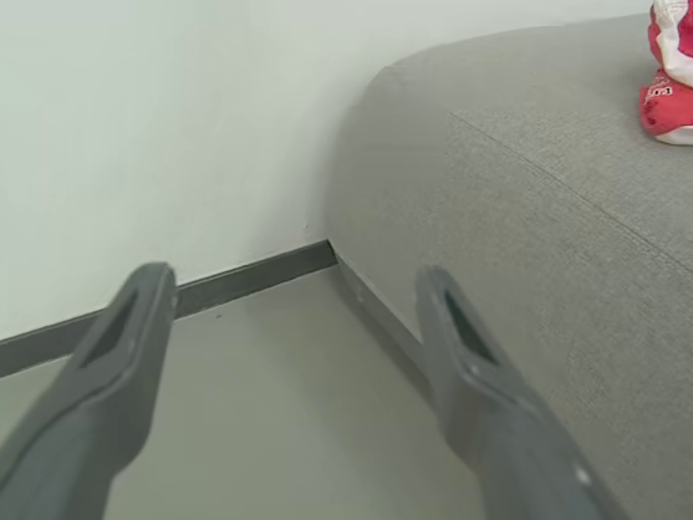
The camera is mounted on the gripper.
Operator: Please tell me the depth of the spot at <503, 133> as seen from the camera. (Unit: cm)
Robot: 52.2 cm, roughly.
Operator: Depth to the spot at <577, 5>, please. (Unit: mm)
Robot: It's about 833 mm away.
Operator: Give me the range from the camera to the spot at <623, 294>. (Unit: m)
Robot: Somewhere near 0.436 m.
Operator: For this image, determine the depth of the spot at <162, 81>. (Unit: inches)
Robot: The spot at <162, 81> sits about 22.2 in away.
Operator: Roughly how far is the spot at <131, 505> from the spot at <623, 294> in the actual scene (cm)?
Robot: 46.3 cm
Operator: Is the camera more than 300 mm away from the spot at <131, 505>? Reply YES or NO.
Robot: YES
